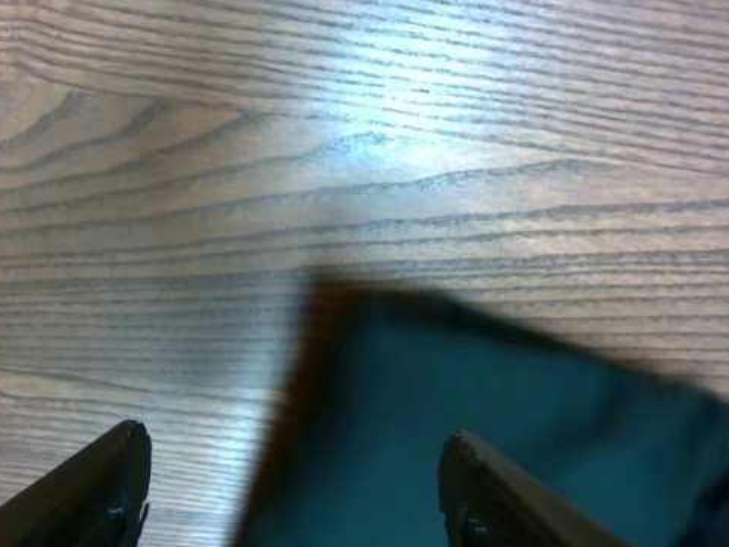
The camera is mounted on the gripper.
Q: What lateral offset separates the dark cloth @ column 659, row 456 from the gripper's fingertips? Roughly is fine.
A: 18cm to the right
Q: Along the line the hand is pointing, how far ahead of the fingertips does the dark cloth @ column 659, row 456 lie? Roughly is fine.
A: approx. 10cm
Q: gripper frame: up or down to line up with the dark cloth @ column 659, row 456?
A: down
